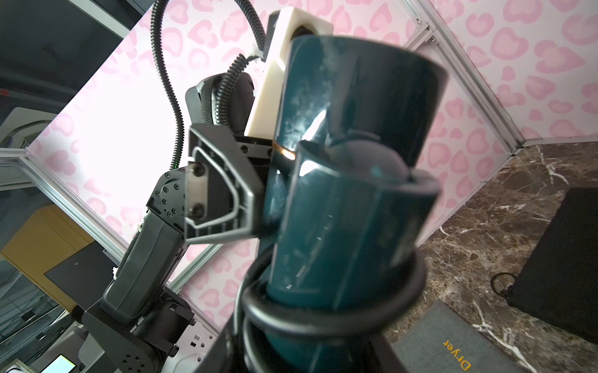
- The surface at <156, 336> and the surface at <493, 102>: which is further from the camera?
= surface at <493, 102>
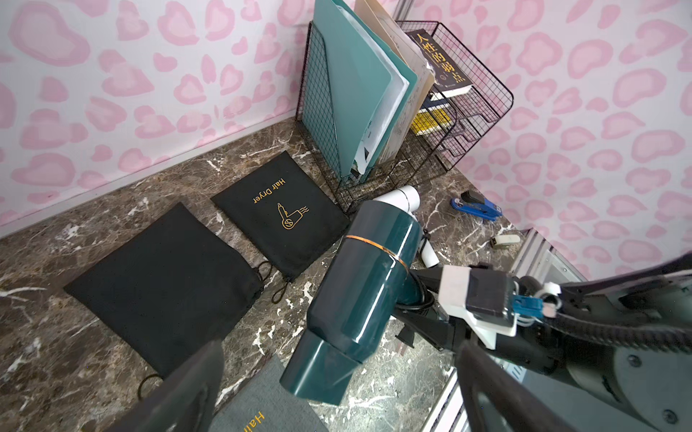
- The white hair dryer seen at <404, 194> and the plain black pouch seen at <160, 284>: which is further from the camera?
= white hair dryer
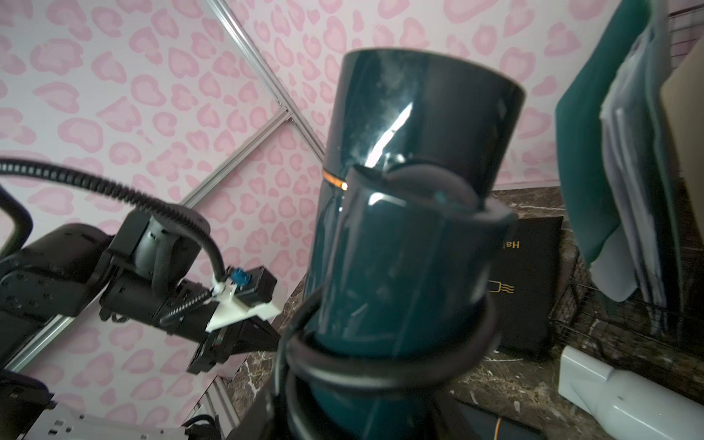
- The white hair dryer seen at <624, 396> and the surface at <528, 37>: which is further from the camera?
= surface at <528, 37>
